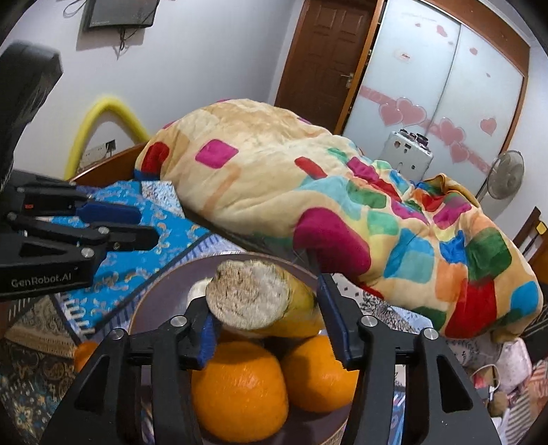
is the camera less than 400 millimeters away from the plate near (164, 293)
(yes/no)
Yes
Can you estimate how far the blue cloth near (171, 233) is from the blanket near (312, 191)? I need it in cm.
26.0 centimeters
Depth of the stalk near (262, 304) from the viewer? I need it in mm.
83 millimeters
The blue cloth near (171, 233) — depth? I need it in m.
0.240 meters
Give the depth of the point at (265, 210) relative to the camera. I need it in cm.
39.4 centimeters
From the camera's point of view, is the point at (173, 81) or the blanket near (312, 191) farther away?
The point at (173, 81)
